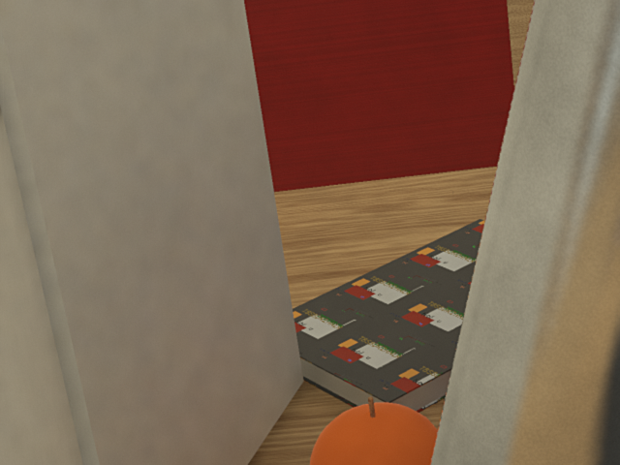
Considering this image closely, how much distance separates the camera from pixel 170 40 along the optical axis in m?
0.747

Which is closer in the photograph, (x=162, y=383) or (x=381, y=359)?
(x=162, y=383)

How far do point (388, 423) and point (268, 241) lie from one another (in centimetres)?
15.3

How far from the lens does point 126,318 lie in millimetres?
716

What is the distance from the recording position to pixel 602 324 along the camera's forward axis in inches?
18.05

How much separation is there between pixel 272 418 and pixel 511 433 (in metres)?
0.408

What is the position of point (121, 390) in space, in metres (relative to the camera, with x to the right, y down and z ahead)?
(-0.084, 0.071, 0.714)

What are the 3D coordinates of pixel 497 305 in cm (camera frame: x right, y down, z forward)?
(5.5, 2.2, 47.2)

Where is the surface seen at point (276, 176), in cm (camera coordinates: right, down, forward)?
(-5.0, -8.4, 240.7)

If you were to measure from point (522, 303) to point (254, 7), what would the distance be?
6.128ft

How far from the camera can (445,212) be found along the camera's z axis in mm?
1110

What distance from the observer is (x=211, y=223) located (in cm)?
79.7

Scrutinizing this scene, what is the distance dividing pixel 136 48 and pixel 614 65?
0.333 metres

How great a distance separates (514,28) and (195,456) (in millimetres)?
2672

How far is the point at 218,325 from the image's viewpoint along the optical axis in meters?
0.808

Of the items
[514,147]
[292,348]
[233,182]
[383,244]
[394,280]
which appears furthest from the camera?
[383,244]

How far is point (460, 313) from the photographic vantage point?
3.085ft

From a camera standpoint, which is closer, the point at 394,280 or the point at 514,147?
the point at 514,147

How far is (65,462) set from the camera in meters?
0.647

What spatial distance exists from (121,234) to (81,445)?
94mm

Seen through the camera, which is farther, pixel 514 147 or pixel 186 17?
pixel 186 17

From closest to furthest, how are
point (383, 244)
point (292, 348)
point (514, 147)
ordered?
point (514, 147) → point (292, 348) → point (383, 244)

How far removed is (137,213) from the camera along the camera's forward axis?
28.43 inches
